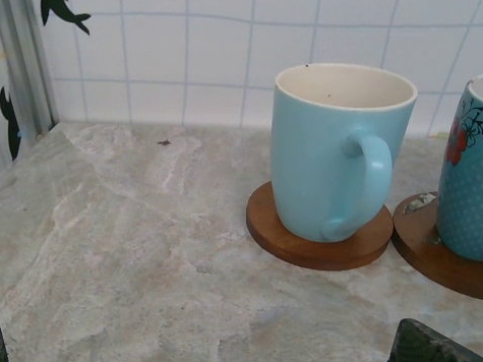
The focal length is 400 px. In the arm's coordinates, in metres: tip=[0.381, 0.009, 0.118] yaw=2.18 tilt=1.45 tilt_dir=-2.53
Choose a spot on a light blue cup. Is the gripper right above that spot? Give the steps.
Light blue cup: pixel (341, 115)
Spot straight below the gripper: below the picture
Gap right in the picture ≈ 0.077 m
Gap up in the picture ≈ 0.142 m
Picture right, in the arm's axes = (cos(yaw), sin(yaw)) = (cos(2.18), sin(2.18)) = (-0.572, 0.820)
Picture up, in the arm's axes = (-sin(yaw), cos(yaw)) = (-0.820, -0.572)
Move = gap right * picture right + gap up * picture up = 0.077 * (-0.572, 0.820) + 0.142 * (-0.820, -0.572) = (-0.160, -0.018) m
New position = tip + move = (0.381, 0.009) + (-0.160, -0.018) = (0.221, -0.009) m
Distance to move = sqrt((-0.160)^2 + (-0.018)^2) = 0.161 m
Lined up (within 0.02 m)? 0.161 >= 0.02, so no
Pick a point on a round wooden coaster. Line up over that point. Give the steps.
Round wooden coaster: pixel (363, 247)
Spot straight below the gripper: below the picture
Gap right in the picture ≈ 0.115 m
Gap up in the picture ≈ 0.153 m
Picture right, in the arm's axes = (cos(yaw), sin(yaw)) = (cos(2.18), sin(2.18)) = (-0.572, 0.820)
Picture up, in the arm's axes = (-sin(yaw), cos(yaw)) = (-0.820, -0.572)
Move = gap right * picture right + gap up * picture up = 0.115 * (-0.572, 0.820) + 0.153 * (-0.820, -0.572) = (-0.191, 0.007) m
New position = tip + move = (0.381, 0.009) + (-0.191, 0.007) = (0.190, 0.016) m
Distance to move = sqrt((-0.191)^2 + 0.007^2) = 0.191 m
Lined up to begin with (within 0.02 m)? 0.191 >= 0.02, so no
